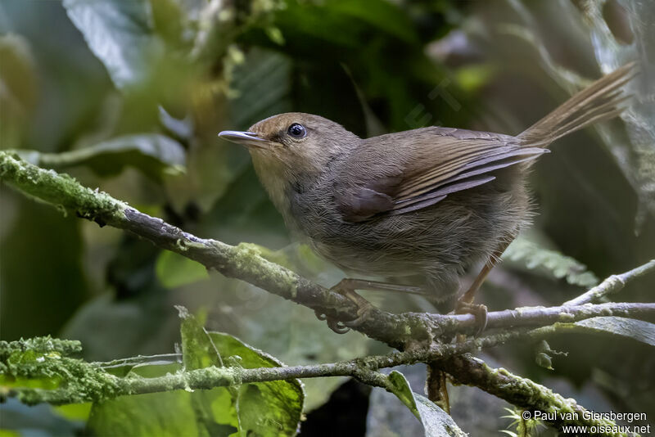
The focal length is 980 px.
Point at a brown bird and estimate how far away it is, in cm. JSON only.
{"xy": [412, 191], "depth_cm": 25.5}
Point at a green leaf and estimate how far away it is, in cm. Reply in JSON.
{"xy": [119, 156], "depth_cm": 32.3}
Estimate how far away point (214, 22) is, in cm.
34.3
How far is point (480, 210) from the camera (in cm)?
25.3
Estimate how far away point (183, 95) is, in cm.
32.2
